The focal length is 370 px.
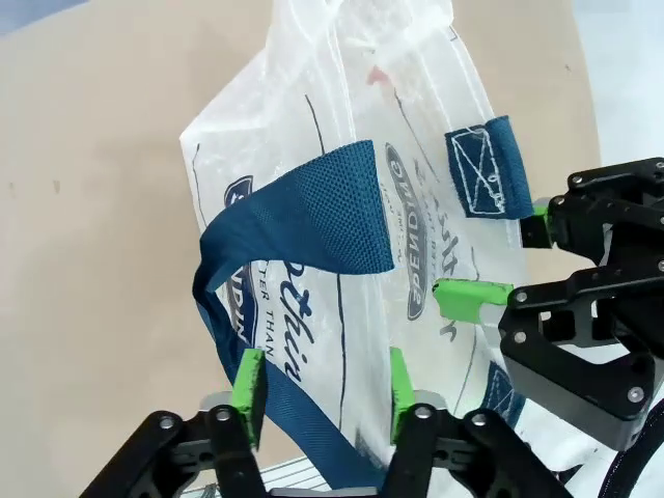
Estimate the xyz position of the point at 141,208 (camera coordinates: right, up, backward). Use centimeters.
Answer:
(-20.1, 6.2, -34.2)

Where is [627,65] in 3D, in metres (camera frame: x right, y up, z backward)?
(0.586, 0.414, -0.518)

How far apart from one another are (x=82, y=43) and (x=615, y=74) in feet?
2.901

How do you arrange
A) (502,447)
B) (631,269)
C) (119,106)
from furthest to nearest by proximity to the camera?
(119,106) > (631,269) > (502,447)

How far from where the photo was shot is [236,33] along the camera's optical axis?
1.073 ft

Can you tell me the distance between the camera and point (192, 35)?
31.5cm

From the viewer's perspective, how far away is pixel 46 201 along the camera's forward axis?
0.302 meters

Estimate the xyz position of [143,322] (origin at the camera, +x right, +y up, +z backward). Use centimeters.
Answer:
(-21.1, -5.7, -36.4)

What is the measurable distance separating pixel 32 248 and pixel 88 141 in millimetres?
129

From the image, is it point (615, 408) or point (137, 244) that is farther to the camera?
point (137, 244)

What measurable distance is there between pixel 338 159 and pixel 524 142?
0.489 meters

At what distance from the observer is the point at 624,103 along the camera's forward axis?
1.798 ft

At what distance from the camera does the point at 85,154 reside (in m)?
0.309

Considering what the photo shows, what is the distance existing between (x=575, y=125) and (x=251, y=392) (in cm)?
65.9

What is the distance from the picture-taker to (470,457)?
9.1 centimetres

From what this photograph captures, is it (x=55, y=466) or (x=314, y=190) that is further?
(x=55, y=466)

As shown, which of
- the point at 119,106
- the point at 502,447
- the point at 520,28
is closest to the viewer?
the point at 502,447

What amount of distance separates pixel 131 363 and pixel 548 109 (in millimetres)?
677

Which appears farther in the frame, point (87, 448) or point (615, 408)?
point (87, 448)

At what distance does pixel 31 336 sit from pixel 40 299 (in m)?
0.049

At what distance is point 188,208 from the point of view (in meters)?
0.359

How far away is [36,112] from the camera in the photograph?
10.86 inches

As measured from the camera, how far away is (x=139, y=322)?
363mm
